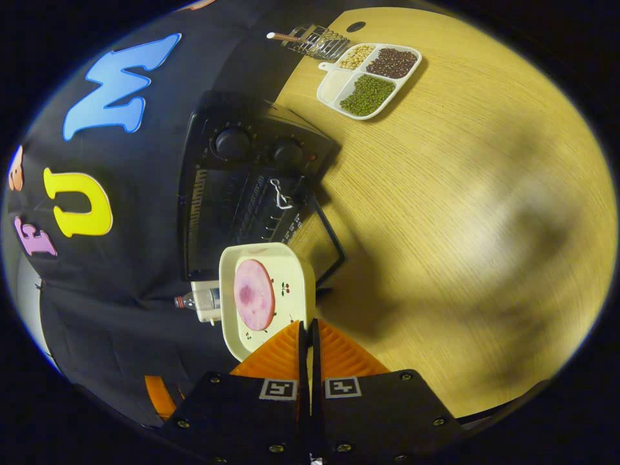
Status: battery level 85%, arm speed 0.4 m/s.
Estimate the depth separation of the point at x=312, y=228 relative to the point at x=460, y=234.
0.125 metres.
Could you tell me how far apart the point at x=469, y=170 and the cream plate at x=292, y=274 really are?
0.177 metres.
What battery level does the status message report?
85%
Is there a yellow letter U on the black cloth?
Yes, there is.
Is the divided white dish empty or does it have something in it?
It has something in it
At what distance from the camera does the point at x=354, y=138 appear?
0.233 metres.
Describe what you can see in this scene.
A gripper with orange fingers is reaching over a cream tray that holds a round pink item, next to a black toaster oven on a light wooden table. Farther back is a white divided dish of green, dark and pale yellow grains or beans. Colorful letters are fixed to a black cloth on the left.
